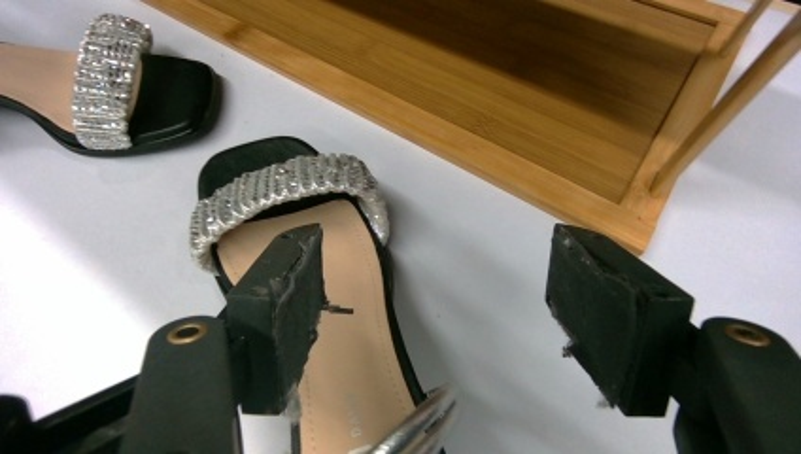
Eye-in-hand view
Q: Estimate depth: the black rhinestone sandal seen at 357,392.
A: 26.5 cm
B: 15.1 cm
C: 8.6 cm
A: B: 15.1 cm
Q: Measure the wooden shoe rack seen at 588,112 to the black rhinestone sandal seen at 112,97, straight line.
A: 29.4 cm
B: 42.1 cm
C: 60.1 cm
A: A: 29.4 cm
